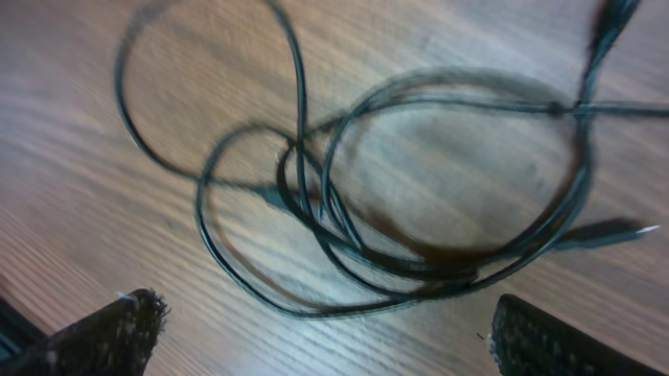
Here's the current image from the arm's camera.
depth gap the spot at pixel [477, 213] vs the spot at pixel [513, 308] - 3.7 inches
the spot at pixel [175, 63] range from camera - 8.7 inches
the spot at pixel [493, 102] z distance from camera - 6.7 inches
